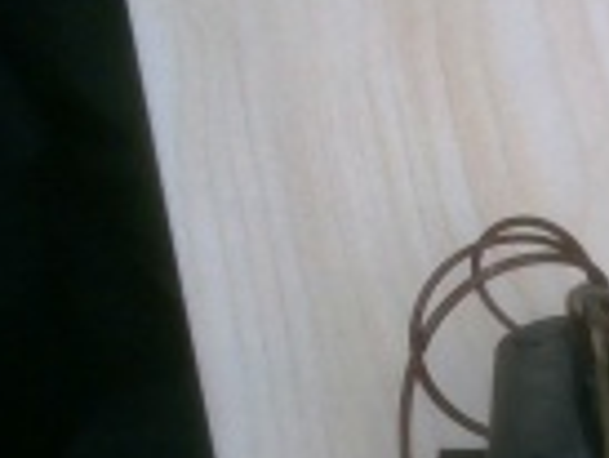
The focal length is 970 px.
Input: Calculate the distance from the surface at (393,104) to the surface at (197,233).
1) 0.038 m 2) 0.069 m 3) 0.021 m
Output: 1) 0.038 m
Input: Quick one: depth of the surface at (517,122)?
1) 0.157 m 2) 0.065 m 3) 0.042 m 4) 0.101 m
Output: 1) 0.157 m
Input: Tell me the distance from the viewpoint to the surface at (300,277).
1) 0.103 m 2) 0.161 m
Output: 2) 0.161 m
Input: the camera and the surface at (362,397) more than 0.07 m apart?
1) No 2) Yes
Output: 2) Yes
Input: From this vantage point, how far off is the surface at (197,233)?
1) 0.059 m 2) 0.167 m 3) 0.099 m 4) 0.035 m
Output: 2) 0.167 m
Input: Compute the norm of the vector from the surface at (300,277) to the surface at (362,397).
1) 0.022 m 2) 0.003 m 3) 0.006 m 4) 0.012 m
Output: 1) 0.022 m
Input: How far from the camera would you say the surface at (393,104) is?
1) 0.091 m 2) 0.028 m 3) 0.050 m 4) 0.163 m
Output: 4) 0.163 m
